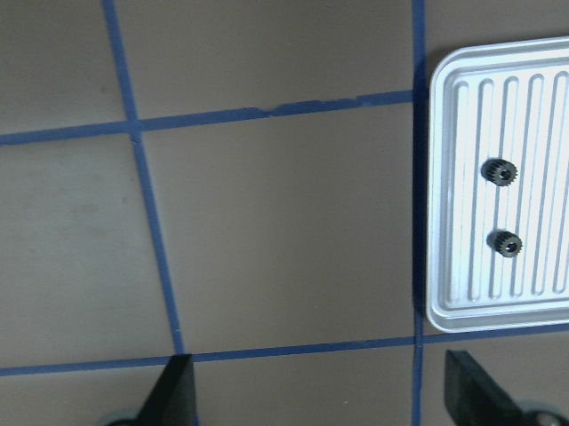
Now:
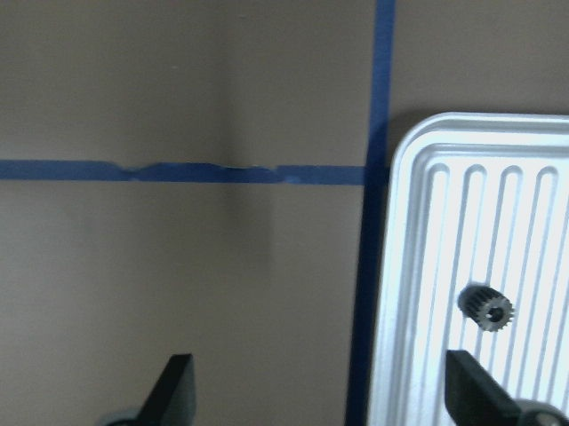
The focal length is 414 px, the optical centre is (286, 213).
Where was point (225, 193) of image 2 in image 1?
[326, 118]
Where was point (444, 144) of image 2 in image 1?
[464, 68]
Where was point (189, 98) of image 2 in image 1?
[300, 61]
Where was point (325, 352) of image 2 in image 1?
[396, 212]
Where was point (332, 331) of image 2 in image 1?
[399, 198]
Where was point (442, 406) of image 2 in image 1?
[475, 239]
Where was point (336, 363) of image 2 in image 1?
[403, 218]
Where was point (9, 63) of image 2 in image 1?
[193, 55]
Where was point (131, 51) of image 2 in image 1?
[263, 37]
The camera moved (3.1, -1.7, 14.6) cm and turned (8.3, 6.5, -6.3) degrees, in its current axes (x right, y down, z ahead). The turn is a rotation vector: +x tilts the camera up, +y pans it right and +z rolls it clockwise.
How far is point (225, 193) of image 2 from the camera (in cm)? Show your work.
Same point in image 1: (326, 118)
Lens distortion: small
Corrected for the turn = (326, 118) rotated by (-8.3, -6.5, 6.3) degrees = (285, 182)
Shift in x = 285 - 225 = 60 px
Pixels from centre = 285 - 286 = -1 px
Depth = (focal length * move right - pixels from centre * move ahead) / shift = (414 * 3.1 - (-1) * 14.6) / 60 = (1283.4 - (-14.6)) / 60 = 1298 / 60 = 21.6 cm
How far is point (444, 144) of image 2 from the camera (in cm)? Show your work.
Same point in image 1: (464, 68)
Lens distortion: small
Corrected for the turn = (464, 68) rotated by (-8.3, -6.5, 6.3) degrees = (416, 153)
Shift in x = 416 - 444 = -28 px
Pixels from centre = 416 - 286 = 130 px
Depth = (focal length * move right - pixels from centre * move ahead) / shift = (414 * 3.1 - 130 * 14.6) / (-28) = (1283.4 - 1898) / (-28) = -614.6 / (-28) = 21.9 cm
